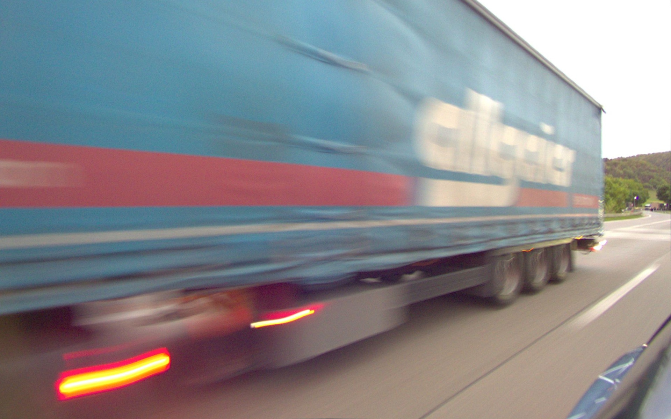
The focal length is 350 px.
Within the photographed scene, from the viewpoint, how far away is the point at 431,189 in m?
3.66

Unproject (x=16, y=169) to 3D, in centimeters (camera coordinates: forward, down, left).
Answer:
(156, -16, 141)

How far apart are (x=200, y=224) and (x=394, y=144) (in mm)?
1874

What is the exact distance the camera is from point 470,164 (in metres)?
4.29

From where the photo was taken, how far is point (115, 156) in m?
1.81

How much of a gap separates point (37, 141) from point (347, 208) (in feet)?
6.49

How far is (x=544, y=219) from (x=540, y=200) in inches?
13.0

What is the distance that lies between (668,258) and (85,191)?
13.8 meters

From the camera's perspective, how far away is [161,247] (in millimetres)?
1947

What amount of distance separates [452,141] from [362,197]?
1670mm

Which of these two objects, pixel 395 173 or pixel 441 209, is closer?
pixel 395 173

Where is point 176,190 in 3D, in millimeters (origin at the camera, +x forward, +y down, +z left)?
(2001, -85, 893)

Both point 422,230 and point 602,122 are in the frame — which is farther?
point 602,122

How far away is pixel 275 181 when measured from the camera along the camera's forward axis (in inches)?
95.4

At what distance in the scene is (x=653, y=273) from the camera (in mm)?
7936

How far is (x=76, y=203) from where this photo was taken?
1.69 m

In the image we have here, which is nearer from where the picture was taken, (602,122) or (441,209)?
(441,209)

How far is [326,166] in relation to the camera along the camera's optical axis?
8.93ft

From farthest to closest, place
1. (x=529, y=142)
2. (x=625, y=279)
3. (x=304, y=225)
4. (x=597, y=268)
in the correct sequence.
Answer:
(x=597, y=268) > (x=625, y=279) > (x=529, y=142) > (x=304, y=225)

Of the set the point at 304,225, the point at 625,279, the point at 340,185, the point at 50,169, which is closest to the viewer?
the point at 50,169

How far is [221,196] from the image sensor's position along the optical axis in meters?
2.16

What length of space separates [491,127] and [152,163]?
168 inches

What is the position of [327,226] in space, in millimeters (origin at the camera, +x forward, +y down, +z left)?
(2727, 159, 29)
